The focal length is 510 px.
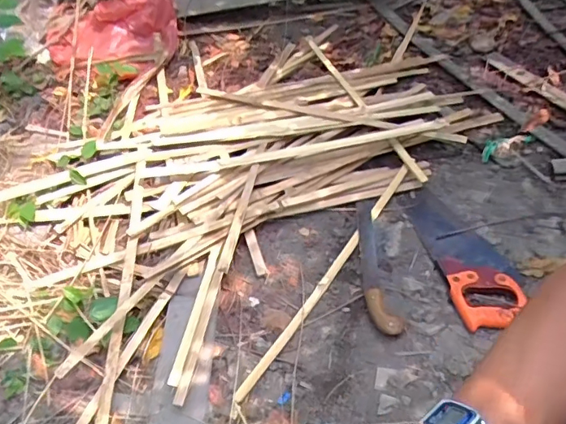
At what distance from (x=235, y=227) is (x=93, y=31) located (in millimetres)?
875

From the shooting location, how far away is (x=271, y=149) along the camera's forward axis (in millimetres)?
1104

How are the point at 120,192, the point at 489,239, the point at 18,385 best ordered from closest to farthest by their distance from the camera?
the point at 18,385 < the point at 489,239 < the point at 120,192

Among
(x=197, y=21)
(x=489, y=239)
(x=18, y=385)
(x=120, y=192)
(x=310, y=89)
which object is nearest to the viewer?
(x=18, y=385)

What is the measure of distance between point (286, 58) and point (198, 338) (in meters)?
0.859

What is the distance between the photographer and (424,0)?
4.938ft

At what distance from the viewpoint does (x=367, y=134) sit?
3.630ft

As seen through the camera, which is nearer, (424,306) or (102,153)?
(424,306)

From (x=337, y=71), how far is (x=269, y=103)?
22.1cm

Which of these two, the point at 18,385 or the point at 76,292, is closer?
the point at 18,385

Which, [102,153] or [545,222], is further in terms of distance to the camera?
[102,153]

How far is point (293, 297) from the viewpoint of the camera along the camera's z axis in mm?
949

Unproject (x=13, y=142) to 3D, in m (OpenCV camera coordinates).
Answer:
(-0.674, -0.174, 1.256)

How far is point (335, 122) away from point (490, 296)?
0.503m

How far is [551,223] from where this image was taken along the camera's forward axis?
3.185 feet

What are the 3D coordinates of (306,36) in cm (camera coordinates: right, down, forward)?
(6.5, -49.8, 145.2)

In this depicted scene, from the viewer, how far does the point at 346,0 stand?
1.507 m

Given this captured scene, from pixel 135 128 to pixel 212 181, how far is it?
0.947 feet

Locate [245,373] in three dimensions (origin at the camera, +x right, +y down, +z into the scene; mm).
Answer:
(-66, 280, 874)

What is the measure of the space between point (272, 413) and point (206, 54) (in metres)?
1.019

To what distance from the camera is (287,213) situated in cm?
103.7

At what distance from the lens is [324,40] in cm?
141.3

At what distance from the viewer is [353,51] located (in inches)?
53.87
